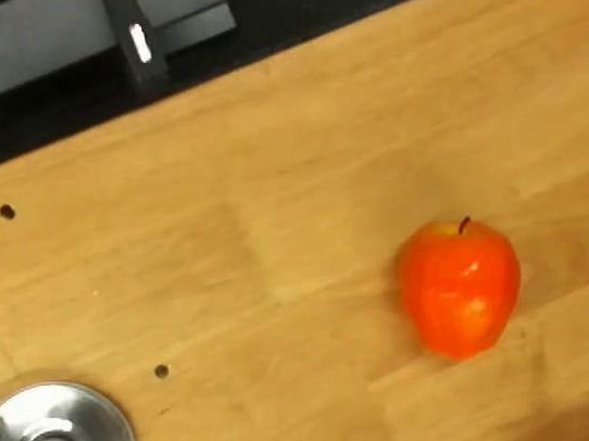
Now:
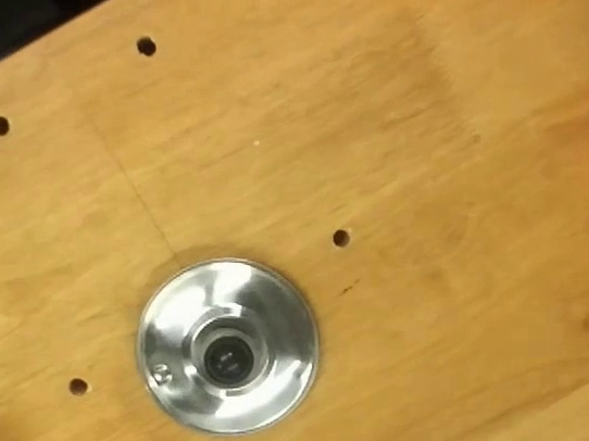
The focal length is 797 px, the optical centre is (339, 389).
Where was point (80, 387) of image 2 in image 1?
out of view
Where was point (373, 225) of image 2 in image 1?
[189, 363]
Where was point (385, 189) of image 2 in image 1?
[200, 336]
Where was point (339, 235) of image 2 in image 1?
[160, 369]
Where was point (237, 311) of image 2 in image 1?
[66, 426]
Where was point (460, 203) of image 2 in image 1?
[262, 352]
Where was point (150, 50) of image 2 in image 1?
[10, 215]
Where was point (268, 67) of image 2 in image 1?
[109, 236]
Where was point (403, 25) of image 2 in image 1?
[223, 213]
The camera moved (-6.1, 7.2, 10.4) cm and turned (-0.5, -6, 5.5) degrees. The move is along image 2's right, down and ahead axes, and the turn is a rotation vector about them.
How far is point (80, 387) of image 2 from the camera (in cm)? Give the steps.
In image 1: out of view, so can't triangulate
Depth by eye ≈ 42.0 cm
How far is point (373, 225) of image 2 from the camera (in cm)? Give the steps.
In image 1: (189, 363)
Lens distortion: small
Without the rotation = (189, 363) rotated by (0.5, 6, -5.5) degrees = (272, 367)
Parallax in y = 367 - 225 = 142 px
Pixels from centre = 367 - 389 = -22 px
Depth = (focal length * move down - pixels from centre * move ahead) / parallax = (797 * 7.2 - (-22) * 10.4) / 142 = (5738.4 - (-228.8)) / 142 = 5967.2 / 142 = 42.0 cm
